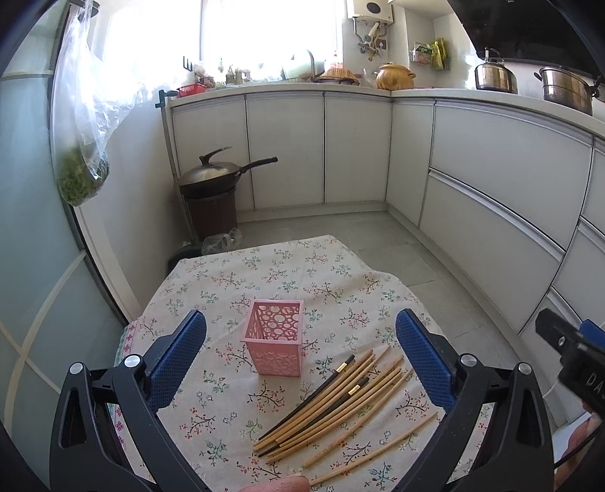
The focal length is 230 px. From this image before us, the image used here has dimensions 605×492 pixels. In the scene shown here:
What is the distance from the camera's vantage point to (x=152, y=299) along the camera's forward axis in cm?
46.5

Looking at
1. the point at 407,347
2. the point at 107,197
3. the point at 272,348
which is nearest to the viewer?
the point at 407,347

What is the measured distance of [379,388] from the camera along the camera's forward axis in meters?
0.29

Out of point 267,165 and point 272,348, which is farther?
point 267,165

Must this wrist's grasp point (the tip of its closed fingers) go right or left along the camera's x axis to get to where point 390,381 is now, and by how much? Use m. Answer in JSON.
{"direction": "right", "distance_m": 0.135}

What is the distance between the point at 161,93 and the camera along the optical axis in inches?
23.44

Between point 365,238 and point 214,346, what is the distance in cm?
99.5

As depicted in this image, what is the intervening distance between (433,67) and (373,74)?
478 mm

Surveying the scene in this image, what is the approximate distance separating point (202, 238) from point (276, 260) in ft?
2.23

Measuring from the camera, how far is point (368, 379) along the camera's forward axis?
1.003ft

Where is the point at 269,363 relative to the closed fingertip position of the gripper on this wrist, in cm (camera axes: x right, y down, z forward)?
(-4.6, 13.0, 17.1)

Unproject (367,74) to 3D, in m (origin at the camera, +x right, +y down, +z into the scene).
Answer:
(0.453, -1.205, 1.256)

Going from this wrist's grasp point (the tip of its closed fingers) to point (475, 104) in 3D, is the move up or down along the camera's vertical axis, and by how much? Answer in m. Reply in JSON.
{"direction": "up", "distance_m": 0.543}

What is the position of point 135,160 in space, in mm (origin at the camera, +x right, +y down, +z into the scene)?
(-614, -318, 650)

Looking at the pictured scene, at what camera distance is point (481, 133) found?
1.826 ft

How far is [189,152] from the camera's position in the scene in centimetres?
106.3

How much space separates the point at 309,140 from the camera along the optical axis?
1151 millimetres

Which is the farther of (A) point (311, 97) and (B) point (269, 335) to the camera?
(A) point (311, 97)

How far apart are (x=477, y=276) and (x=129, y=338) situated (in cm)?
108.6

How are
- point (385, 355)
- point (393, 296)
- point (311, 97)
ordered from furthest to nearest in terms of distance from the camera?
point (311, 97), point (393, 296), point (385, 355)

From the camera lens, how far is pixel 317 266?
554 millimetres

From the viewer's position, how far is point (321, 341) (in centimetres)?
38.0

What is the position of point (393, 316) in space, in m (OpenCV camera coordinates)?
(0.174, 0.132, 0.410)

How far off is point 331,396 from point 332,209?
1210 mm

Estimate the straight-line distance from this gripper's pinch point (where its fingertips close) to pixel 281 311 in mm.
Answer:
218

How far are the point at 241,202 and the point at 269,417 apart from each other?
3.845 feet

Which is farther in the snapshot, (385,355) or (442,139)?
(442,139)
